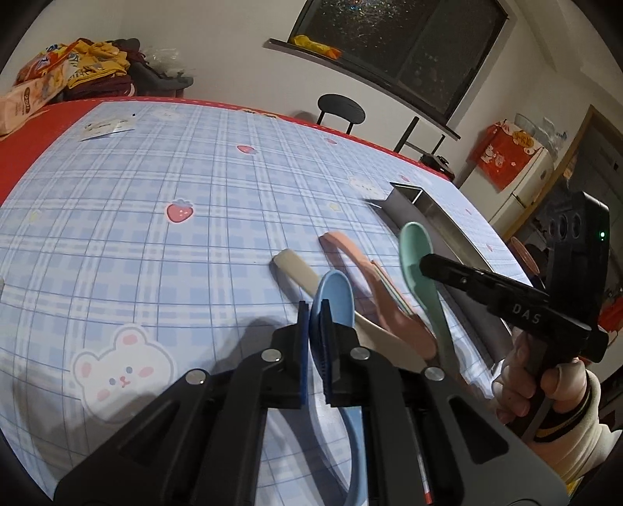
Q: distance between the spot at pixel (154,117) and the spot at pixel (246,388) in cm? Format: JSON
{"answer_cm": 41.4}
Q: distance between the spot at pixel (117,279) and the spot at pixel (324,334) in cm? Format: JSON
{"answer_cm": 14.1}
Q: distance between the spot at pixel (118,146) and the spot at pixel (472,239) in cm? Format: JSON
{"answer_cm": 64.8}
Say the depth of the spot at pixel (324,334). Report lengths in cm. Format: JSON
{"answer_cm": 9.4}
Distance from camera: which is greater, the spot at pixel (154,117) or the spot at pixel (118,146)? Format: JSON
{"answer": "spot at pixel (154,117)"}
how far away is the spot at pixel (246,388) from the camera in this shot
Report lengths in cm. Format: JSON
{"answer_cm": 6.2}
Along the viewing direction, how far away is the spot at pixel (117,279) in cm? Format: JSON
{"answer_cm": 12.2}
